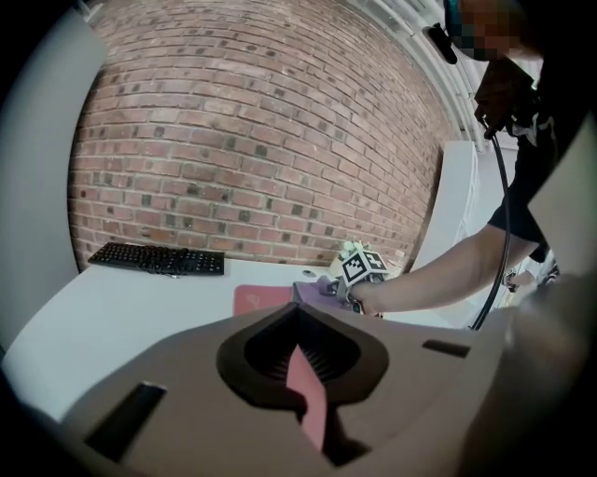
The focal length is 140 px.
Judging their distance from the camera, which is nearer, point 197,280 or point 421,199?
point 197,280

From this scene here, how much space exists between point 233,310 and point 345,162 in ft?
2.18

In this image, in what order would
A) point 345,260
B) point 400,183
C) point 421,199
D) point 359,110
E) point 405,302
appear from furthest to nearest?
point 421,199, point 400,183, point 359,110, point 345,260, point 405,302

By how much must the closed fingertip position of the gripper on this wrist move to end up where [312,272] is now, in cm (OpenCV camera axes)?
(5.5, 9.9, 46.4)

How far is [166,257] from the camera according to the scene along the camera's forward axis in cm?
33.0

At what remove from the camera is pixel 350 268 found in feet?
0.99

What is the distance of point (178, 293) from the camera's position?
0.877 feet

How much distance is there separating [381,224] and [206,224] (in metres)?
0.88

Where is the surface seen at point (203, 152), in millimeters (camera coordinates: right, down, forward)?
(-301, -272, 367)

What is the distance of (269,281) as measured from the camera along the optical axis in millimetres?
435

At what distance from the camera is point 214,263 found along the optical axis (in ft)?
1.29

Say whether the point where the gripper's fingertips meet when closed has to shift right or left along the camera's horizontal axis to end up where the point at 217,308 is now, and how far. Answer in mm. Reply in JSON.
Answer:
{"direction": "left", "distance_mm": 187}

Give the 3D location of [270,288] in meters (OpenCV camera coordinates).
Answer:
(-0.077, 0.156, 0.400)

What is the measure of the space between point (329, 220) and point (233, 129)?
51.6 cm

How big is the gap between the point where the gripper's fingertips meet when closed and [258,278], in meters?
0.36

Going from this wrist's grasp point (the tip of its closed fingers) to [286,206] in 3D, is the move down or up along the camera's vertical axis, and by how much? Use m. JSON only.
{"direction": "up", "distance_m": 0.167}

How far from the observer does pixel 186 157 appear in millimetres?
351

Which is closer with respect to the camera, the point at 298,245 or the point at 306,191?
the point at 306,191

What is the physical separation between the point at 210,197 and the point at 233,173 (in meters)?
0.11

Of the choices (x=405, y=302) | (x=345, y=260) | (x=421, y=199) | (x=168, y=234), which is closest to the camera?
(x=405, y=302)

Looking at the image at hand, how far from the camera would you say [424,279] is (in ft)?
0.63

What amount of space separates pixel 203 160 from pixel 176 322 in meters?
0.46

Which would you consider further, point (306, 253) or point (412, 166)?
point (412, 166)

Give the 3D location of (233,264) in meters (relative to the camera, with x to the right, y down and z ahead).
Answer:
(-0.227, 0.101, 0.475)

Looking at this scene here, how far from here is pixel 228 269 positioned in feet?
1.42

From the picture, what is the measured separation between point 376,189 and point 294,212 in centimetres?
47.0

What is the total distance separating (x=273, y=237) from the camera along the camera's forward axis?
0.55 metres
